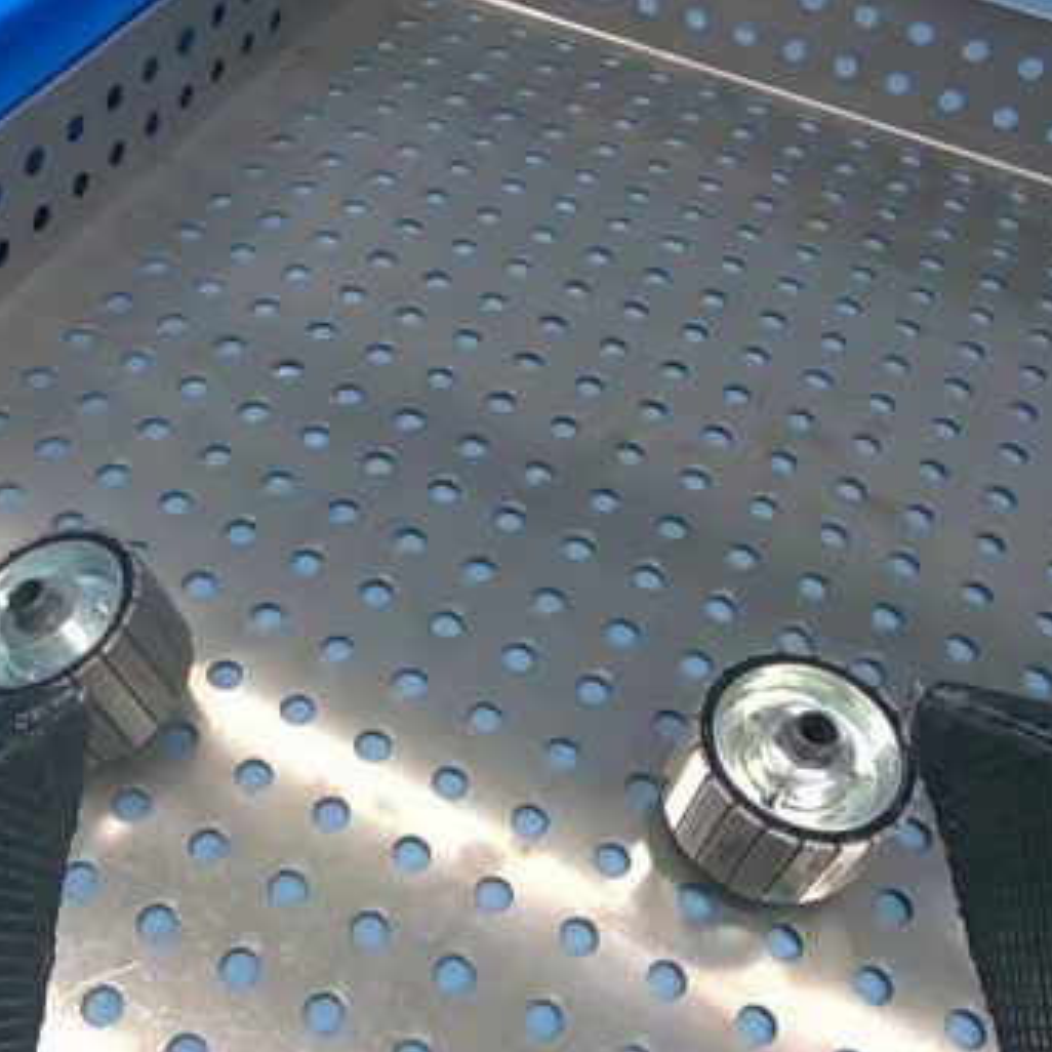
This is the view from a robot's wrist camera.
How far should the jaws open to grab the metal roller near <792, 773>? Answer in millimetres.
My estimate is 32 millimetres.
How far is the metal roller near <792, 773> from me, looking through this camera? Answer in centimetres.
Depth: 20.1 centimetres.
